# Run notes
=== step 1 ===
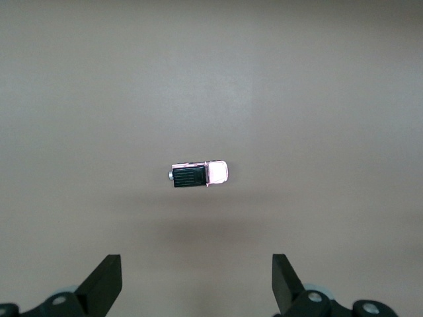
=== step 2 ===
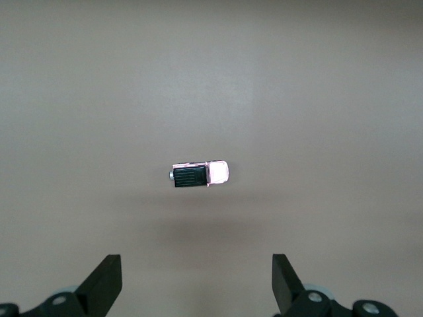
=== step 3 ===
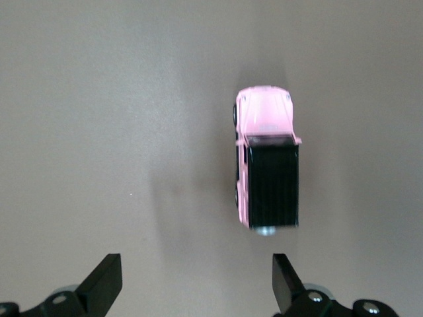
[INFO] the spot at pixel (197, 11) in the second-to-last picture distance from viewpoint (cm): 56.2
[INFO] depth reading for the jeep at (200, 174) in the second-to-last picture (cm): 56.1
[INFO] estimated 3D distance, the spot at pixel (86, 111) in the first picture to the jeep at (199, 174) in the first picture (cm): 29.6
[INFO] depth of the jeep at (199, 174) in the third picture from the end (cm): 56.1
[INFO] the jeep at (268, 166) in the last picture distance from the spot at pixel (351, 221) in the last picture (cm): 14.1
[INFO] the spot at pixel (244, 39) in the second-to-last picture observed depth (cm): 57.1
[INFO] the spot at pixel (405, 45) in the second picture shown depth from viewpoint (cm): 58.2
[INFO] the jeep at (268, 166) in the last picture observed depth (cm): 17.7
